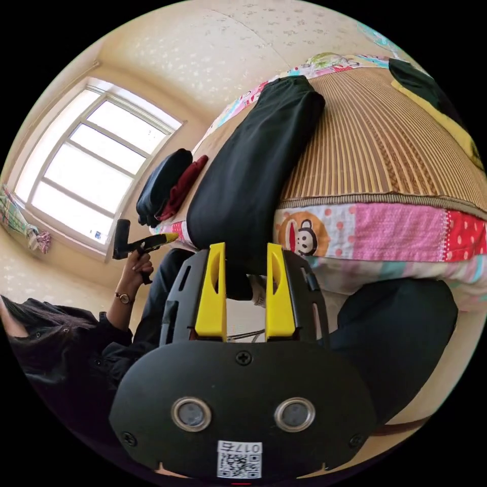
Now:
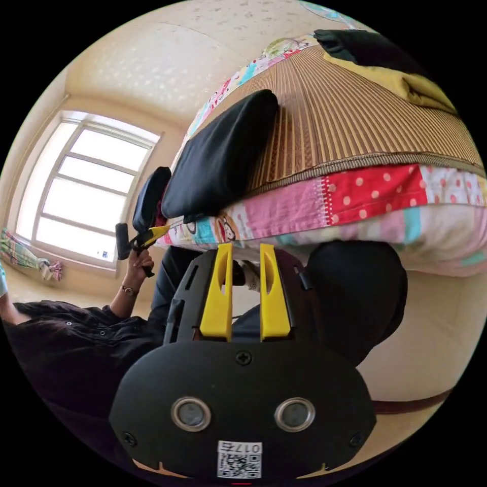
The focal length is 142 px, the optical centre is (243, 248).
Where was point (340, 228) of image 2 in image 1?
[449, 266]
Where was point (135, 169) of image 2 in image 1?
[149, 152]
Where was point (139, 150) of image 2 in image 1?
[157, 133]
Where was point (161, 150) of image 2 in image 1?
[179, 138]
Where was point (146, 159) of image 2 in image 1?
[162, 144]
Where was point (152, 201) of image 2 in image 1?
[165, 185]
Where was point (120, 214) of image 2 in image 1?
[123, 195]
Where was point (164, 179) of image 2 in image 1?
[184, 163]
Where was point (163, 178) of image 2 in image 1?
[183, 161]
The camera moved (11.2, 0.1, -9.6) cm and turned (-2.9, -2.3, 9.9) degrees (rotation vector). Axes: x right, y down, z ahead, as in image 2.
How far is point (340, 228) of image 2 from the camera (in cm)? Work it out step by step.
In image 1: (449, 266)
Lens distortion: too large to triangulate
Depth by eye ≈ 12.8 cm
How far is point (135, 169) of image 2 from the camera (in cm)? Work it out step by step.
In image 1: (149, 152)
Lens distortion: too large to triangulate
Depth by eye ≈ 140.1 cm
